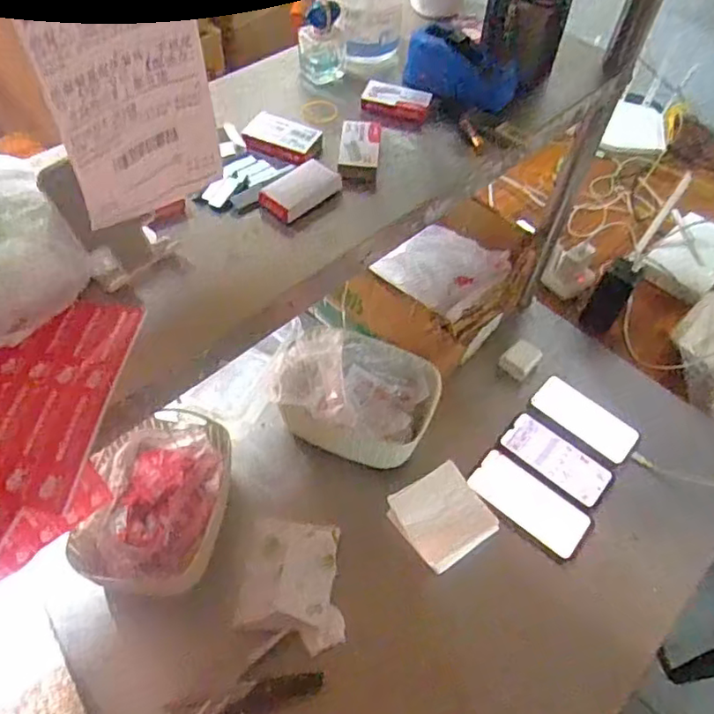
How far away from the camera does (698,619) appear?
133.7 cm

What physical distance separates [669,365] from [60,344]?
2.885 ft

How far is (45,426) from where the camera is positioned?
1.329ft

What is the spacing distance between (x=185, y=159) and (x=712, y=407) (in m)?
0.881

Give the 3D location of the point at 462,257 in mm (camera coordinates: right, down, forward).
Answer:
(150, -142, 886)

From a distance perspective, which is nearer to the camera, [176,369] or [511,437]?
[176,369]

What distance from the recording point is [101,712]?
2.282 ft

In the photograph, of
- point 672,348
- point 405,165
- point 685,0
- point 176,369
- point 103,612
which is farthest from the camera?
point 685,0

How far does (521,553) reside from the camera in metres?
0.802

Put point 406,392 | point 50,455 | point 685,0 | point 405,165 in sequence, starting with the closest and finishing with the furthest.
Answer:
1. point 50,455
2. point 405,165
3. point 406,392
4. point 685,0

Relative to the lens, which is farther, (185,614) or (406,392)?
(406,392)

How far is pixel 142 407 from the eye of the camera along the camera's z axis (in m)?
0.443

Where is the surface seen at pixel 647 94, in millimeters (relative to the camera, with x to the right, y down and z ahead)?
(611, -552, 1307)

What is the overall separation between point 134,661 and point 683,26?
143.7 cm

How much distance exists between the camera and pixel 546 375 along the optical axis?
958 mm

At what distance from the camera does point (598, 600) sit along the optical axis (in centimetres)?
78.0

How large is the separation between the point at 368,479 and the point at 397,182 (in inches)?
16.71

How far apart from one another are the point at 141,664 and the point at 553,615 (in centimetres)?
50.0

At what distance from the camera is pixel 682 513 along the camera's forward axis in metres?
0.847

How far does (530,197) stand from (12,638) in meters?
1.055

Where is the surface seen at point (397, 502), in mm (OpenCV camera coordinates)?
(50, 181, 775)

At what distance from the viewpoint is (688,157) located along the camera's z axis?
130.2 cm

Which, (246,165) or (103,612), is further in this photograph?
(103,612)
